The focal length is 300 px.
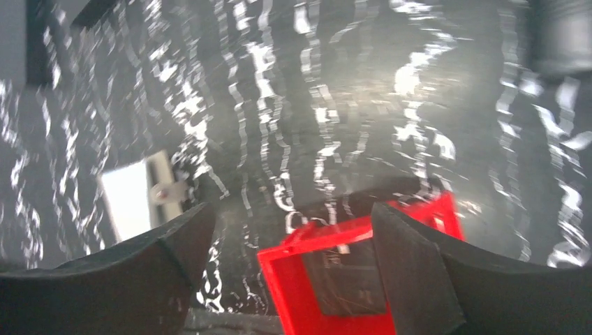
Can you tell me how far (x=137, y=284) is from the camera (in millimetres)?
79

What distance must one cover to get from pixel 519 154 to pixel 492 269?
0.894 ft

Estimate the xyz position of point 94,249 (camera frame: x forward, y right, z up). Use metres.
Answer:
(0.453, -0.306, -0.119)

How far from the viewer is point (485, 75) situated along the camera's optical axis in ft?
0.91

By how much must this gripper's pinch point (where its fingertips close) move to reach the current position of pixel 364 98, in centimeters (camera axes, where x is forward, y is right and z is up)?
(16.1, 7.2, 9.3)

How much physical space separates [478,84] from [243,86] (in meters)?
0.24

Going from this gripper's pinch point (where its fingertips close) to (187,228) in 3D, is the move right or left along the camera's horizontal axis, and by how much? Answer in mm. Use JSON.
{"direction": "left", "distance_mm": 39}

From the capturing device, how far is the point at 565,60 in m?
0.23

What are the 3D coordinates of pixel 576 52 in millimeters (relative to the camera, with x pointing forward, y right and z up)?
(221, 206, 87)

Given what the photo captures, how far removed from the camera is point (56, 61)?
0.43 metres

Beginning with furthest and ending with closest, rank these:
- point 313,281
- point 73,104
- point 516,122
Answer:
point 73,104 > point 313,281 > point 516,122

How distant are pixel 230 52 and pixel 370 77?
16.2 centimetres

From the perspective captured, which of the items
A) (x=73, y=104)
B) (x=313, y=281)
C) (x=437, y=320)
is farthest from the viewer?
(x=73, y=104)

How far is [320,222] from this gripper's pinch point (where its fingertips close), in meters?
0.20

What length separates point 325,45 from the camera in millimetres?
315

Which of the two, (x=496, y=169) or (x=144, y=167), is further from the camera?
(x=144, y=167)

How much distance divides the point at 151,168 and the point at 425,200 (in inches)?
13.33

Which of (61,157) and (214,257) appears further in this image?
(61,157)

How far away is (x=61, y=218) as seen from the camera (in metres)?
0.47

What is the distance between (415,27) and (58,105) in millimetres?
487

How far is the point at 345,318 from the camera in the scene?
0.32 meters

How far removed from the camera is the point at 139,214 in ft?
1.33

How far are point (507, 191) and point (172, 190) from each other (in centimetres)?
34.3

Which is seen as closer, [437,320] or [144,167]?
[437,320]

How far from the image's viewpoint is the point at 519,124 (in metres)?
0.27

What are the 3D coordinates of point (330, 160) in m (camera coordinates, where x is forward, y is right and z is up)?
(0.329, 0.037, 0.011)

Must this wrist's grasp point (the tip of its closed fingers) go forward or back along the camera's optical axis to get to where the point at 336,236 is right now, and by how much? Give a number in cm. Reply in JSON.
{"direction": "forward", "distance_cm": 10.8}
